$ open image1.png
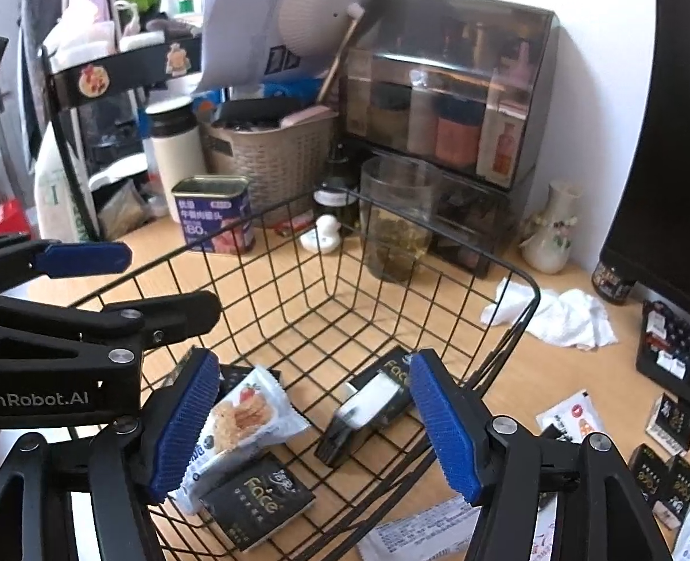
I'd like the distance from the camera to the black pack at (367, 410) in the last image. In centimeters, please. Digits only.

20.5

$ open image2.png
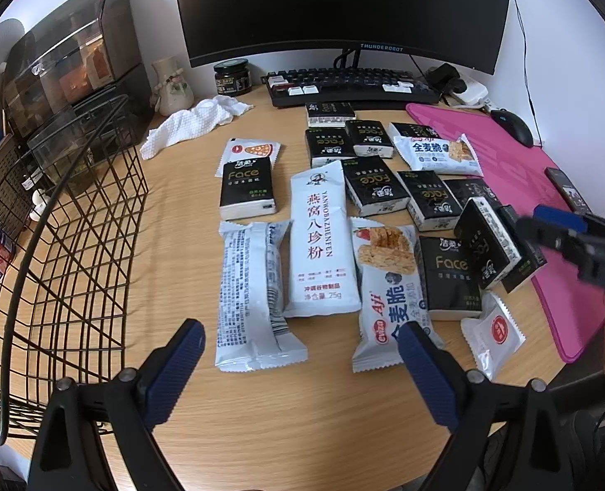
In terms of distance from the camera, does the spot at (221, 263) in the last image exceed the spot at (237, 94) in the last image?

no

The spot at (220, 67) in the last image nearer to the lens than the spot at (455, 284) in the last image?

no

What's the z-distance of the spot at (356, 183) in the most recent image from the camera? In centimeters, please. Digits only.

21.3

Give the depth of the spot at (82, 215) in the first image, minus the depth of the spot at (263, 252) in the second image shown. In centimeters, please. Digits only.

25.3

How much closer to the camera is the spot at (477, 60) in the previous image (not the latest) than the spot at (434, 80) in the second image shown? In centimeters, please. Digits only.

11.8

